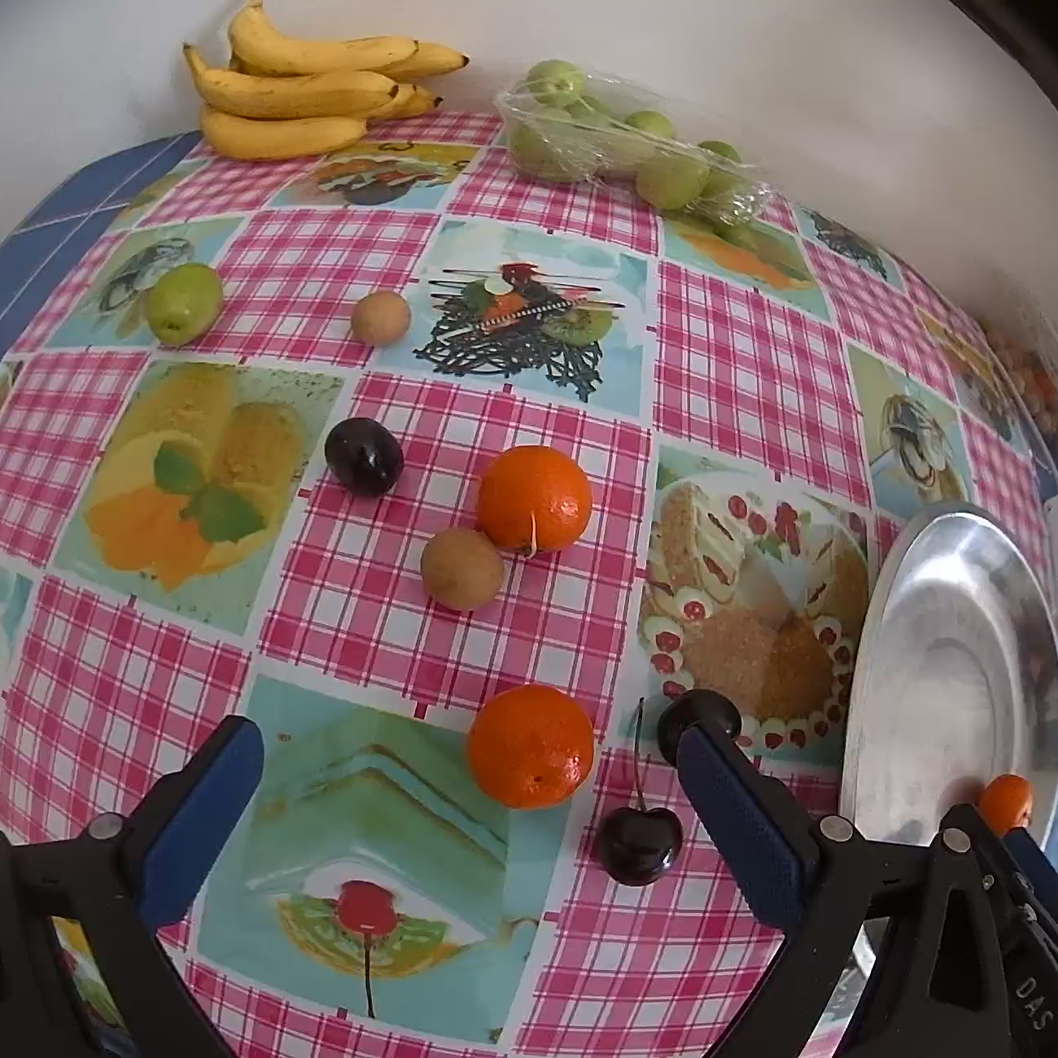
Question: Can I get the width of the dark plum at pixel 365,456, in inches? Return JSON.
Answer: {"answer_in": 1.1}

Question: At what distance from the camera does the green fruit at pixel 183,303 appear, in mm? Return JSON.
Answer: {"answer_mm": 176}

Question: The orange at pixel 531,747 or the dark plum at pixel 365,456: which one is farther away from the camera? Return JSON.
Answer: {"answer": "dark plum"}

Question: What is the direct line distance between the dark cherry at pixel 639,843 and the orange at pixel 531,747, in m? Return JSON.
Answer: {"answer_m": 0.048}

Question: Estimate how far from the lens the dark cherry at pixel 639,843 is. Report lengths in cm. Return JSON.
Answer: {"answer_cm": 12.5}

